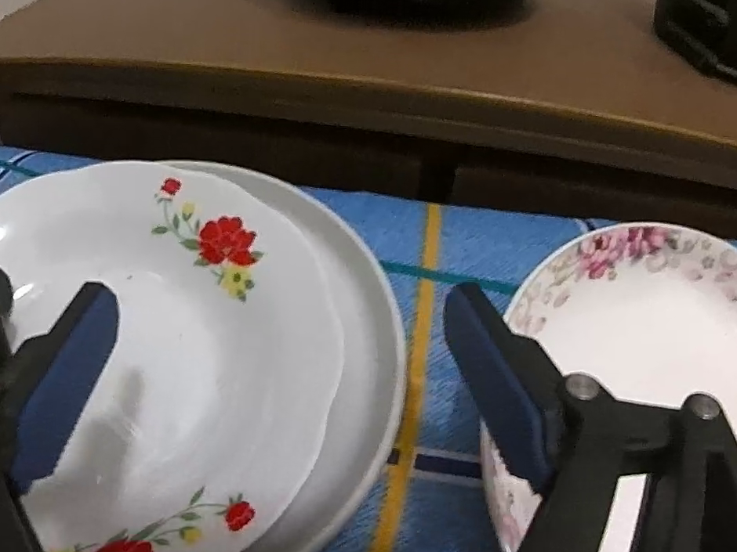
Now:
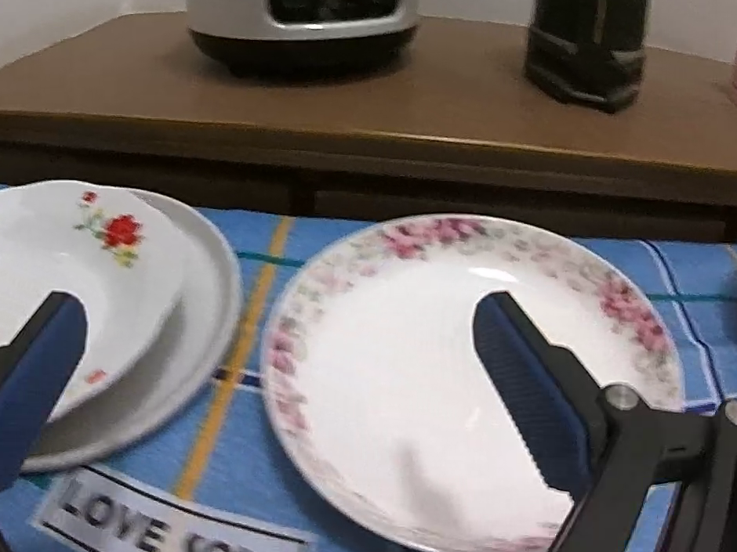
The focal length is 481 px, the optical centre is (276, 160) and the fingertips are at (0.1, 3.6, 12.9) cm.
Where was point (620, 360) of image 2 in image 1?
out of view
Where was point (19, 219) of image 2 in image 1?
[79, 216]
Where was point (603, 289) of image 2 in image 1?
out of view
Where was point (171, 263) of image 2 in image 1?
[303, 293]
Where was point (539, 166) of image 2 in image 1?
[706, 157]
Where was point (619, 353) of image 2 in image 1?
out of view
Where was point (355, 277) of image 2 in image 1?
[549, 309]
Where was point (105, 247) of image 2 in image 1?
[200, 262]
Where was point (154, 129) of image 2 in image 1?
[246, 82]
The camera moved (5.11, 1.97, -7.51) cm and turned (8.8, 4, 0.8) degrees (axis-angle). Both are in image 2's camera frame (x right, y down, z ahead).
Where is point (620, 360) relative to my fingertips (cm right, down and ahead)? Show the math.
In image 1: out of view, so can't triangulate
Depth ≈ 15.7 cm
Right of the camera ≈ 15.1 cm
Down from the camera ≈ 8.8 cm
From the fingertips = (right, down, depth) - fingertips = (15.1, 8.8, 15.7) - (0.1, 3.6, 12.9) = (15.0, 5.2, 2.8) cm
Would the fingertips close on that exact spot? no
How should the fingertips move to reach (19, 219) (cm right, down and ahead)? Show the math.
In image 1: (79, 216)
Lens distortion: large, but it has little effect on this depth
With the camera's turn undone = (79, 216) rotated by (-8.8, -4, -0.8) degrees = (33, 299)
Parallax in y = 299 - 219 = 80 px
Pixels from centre = 299 - 160 = 139 px
Depth = (focal length · move down - pixels from centre · move ahead) / parallax = (481 · 1.97 - 139 · (-7.51)) / 80 = (947.57 - (-1043.89)) / 80 = 1991.46 / 80 = 24.9 cm
Right of the camera ≈ -14.8 cm
Down from the camera ≈ 3.4 cm
From the fingertips = (right, down, depth) - fingertips = (-14.8, 3.4, 24.9) - (0.1, 3.6, 12.9) = (-14.9, -0.2, 12.0) cm
Would the fingertips close on that exact spot? no
